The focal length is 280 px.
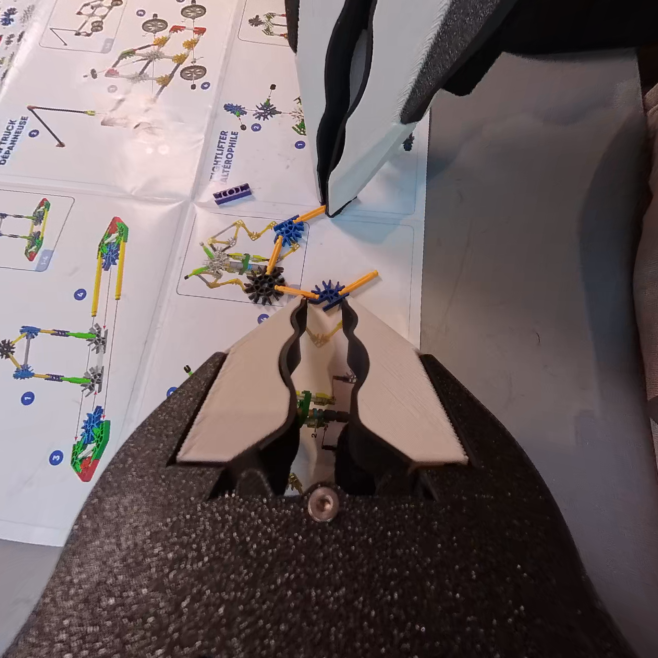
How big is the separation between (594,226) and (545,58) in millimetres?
133

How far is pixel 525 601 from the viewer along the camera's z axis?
4.1cm

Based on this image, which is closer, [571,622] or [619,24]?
[571,622]

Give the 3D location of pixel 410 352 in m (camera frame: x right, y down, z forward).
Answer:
(0.029, 0.008, 0.097)

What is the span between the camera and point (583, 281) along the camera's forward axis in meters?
0.155

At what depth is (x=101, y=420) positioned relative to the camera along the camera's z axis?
0.465ft

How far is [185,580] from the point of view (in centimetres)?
4.3

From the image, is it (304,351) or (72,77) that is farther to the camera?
(72,77)

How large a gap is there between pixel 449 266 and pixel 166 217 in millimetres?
173

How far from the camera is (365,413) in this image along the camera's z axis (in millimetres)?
75

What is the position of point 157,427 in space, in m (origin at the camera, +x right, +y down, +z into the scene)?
(-0.044, 0.025, 0.071)

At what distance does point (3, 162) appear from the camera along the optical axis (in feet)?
0.588

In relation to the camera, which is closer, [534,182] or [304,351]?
[304,351]

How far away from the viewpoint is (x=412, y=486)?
0.064m

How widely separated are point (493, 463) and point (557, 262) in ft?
0.494

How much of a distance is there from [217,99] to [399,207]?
14.7 cm

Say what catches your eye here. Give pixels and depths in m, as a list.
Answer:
- instruction sheet (149,171): 0.177 m
- black hub (265,284): 0.158 m
- blue snowflake connector (329,290): 0.155 m

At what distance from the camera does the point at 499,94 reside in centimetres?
18.7
